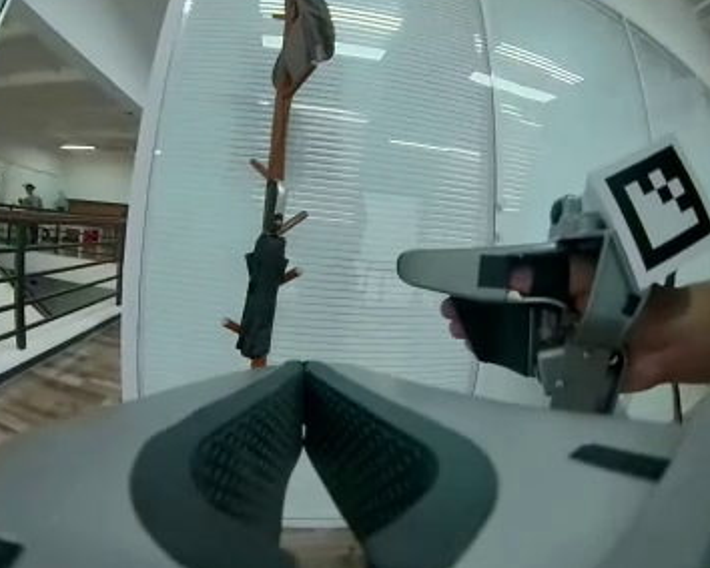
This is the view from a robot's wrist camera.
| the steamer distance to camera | Not in view. |
